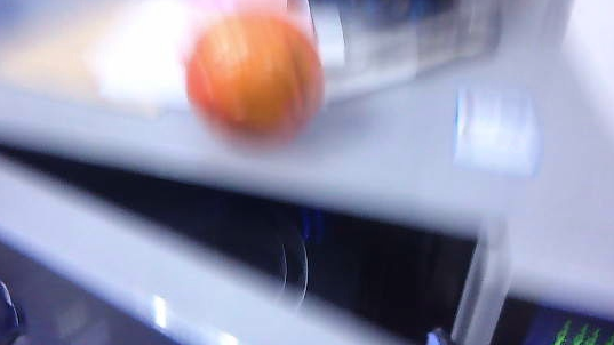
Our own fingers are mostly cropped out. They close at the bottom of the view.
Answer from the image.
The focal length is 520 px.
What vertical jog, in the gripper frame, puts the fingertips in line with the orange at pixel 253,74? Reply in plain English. Go 2.2 cm down.
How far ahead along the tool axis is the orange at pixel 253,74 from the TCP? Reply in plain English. About 16.0 cm, forward only.
